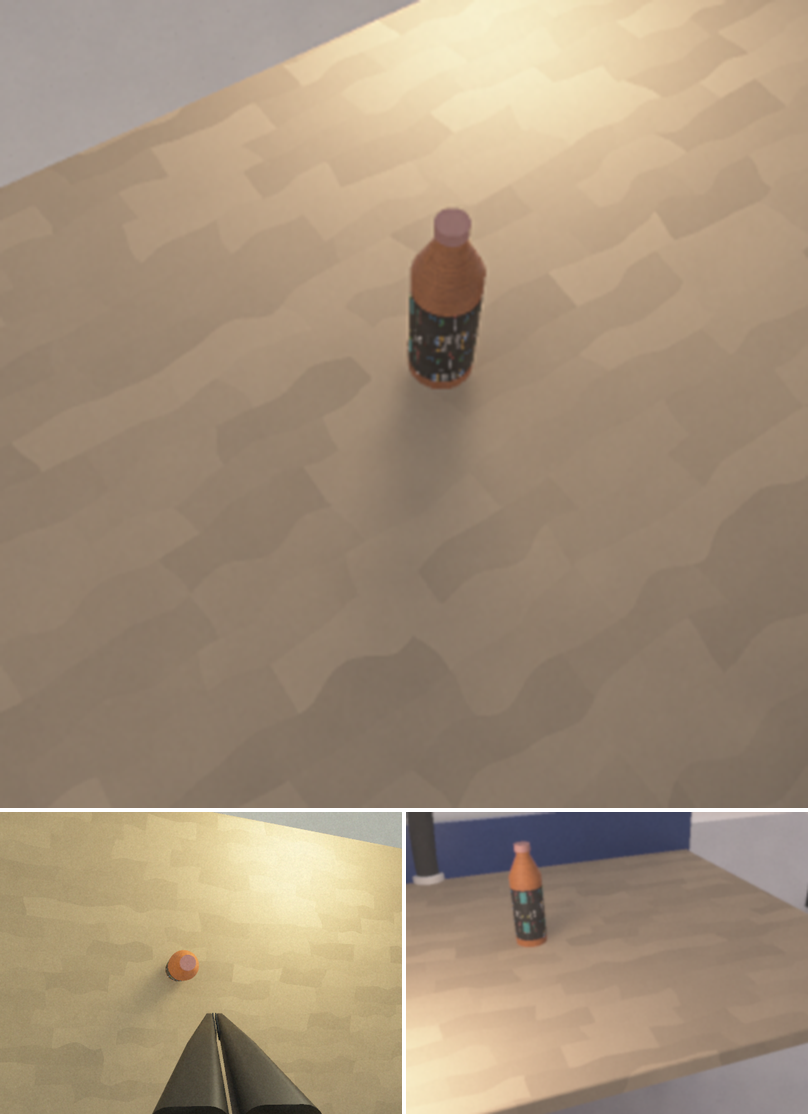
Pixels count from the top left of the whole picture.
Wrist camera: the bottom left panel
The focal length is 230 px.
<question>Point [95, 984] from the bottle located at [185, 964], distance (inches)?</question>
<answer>11.7 inches.</answer>
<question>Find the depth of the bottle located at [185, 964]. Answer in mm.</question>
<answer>437 millimeters.</answer>
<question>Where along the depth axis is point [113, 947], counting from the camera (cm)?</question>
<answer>61.6 centimeters.</answer>
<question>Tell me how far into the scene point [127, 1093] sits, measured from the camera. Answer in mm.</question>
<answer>591 millimeters.</answer>
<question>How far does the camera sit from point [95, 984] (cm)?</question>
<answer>59.9 centimeters.</answer>
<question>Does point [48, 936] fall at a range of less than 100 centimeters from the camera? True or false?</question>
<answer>True.</answer>
